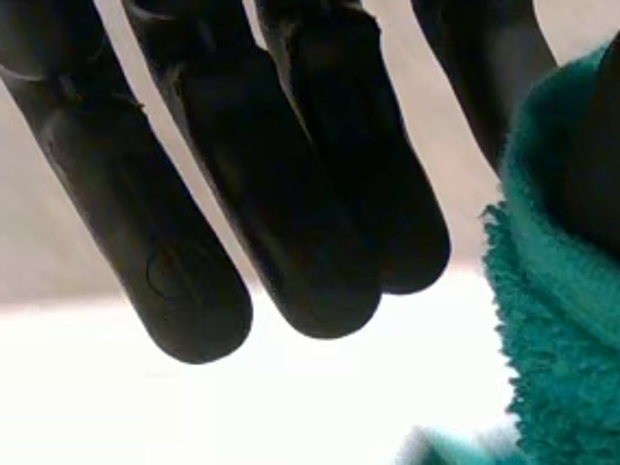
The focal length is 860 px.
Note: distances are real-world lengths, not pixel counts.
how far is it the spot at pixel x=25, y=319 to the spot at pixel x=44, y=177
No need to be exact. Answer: 10 cm
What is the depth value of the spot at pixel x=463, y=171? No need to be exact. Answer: 71 cm
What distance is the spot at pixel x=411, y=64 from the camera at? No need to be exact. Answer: 69 cm
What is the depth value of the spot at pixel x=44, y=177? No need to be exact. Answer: 64 cm
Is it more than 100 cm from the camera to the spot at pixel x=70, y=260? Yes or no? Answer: no
